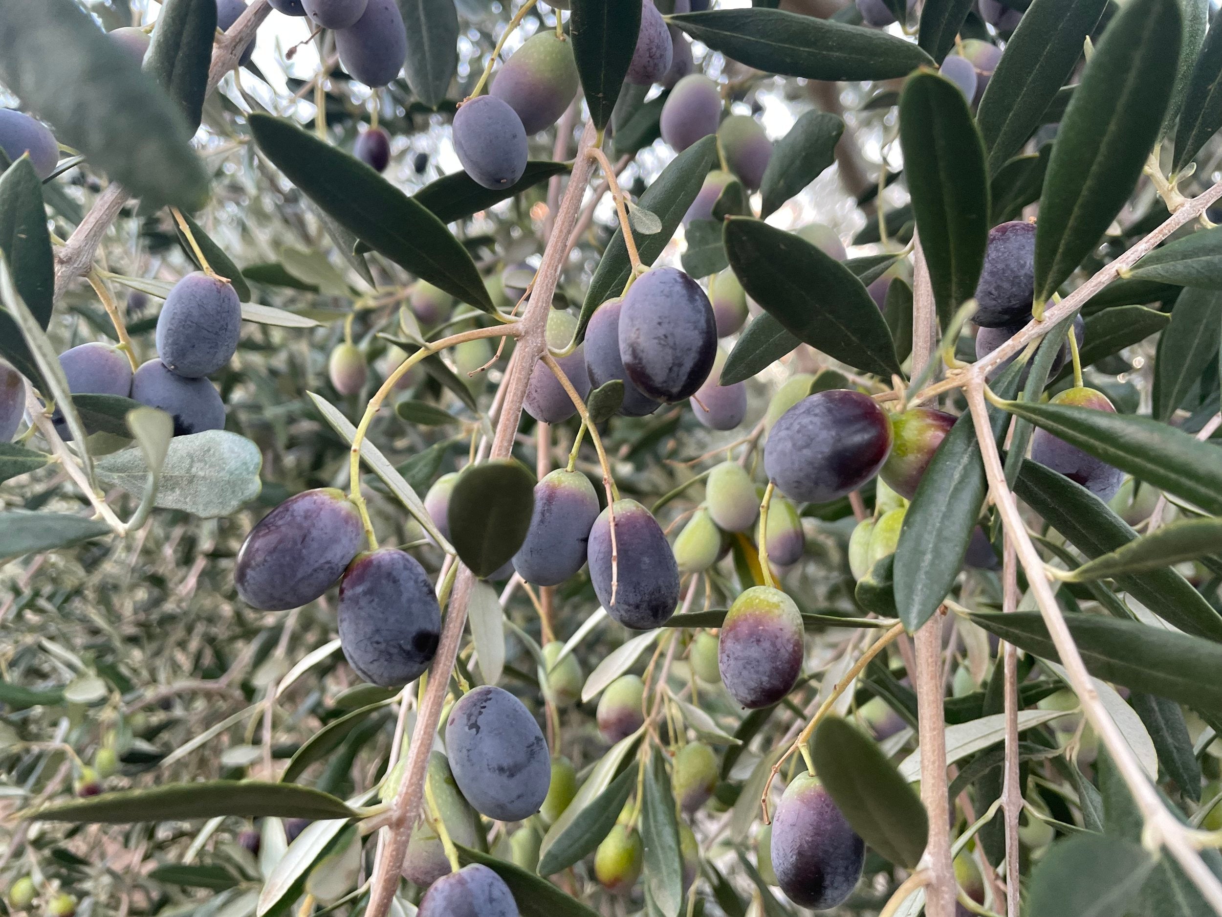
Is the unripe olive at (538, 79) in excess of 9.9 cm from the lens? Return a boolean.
true
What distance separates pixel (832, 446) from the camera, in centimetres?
17.0 cm
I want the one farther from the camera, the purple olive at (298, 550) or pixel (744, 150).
pixel (744, 150)
